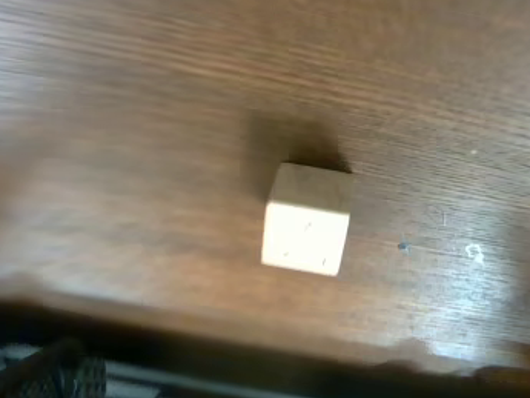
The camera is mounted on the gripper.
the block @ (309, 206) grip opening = 3.0 centimeters.
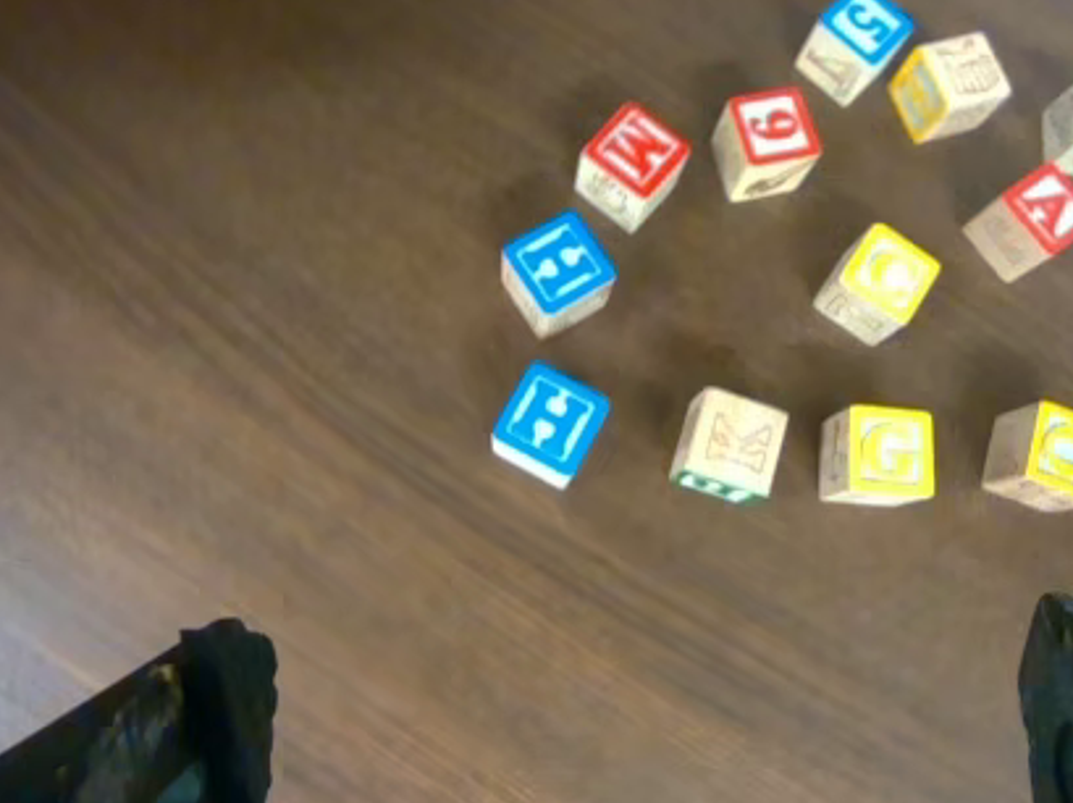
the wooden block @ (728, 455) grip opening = 3.3 centimeters.
